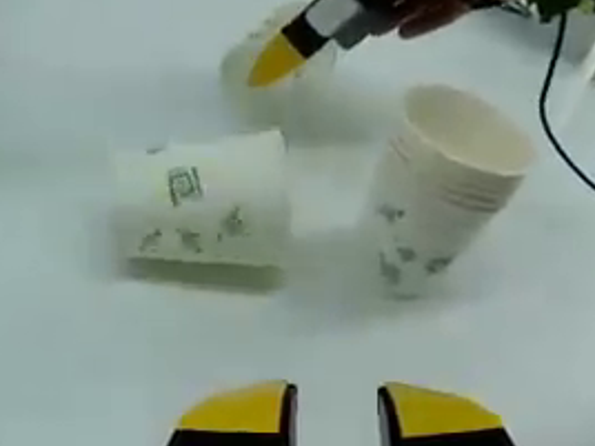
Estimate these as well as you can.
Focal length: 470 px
> Who's closer to the camera, the surface at [314, 280] or the surface at [127, 444]?
The surface at [127, 444] is nearer the lens.
> what is distance between the surface at [531, 203] and the surface at [127, 444]
Straight line: 35.5 cm.
> What's the camera depth reading for the surface at [489, 151]?
Approximately 22.9 cm.
> checking depth order, the surface at [531, 203] or the surface at [551, 411] nearer the camera?
The surface at [551, 411] sits closer.
> What is the depth value of the surface at [405, 114]?
About 20.7 cm.
> What's the depth to the surface at [198, 183]?
Roughly 22.3 cm from the viewpoint.
